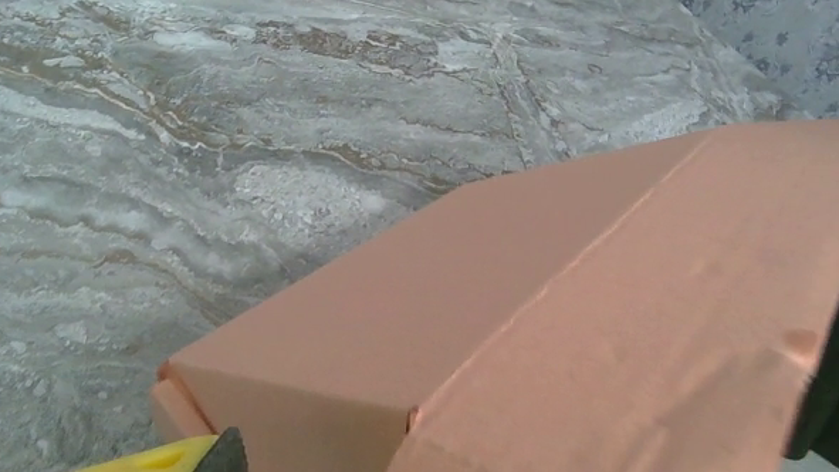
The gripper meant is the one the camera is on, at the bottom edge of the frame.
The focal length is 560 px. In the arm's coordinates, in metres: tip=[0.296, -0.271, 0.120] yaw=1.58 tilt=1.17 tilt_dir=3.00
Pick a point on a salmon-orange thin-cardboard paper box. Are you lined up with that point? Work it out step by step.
Salmon-orange thin-cardboard paper box: pixel (533, 394)
Going straight down, the gripper lands at: (413, 466)
Offset right in the picture ~ 0.009 m
Offset up in the picture ~ 0.003 m
Picture right, in the arm's axes = (cos(yaw), sin(yaw)) = (cos(1.58), sin(1.58)) = (-0.009, 1.000)
Picture up, in the arm's axes = (-sin(yaw), cos(yaw)) = (-1.000, -0.009)
Move = offset right * picture right + offset up * picture up = 0.009 * (-0.009, 1.000) + 0.003 * (-1.000, -0.009) = (-0.003, 0.009) m
Target = tip + move = (0.296, -0.271) + (-0.003, 0.009) = (0.293, -0.262) m
Distance to move = sqrt((-0.003)**2 + 0.009**2) = 0.009 m
Lined up (within 0.02 m)? 0.009 < 0.02, so yes
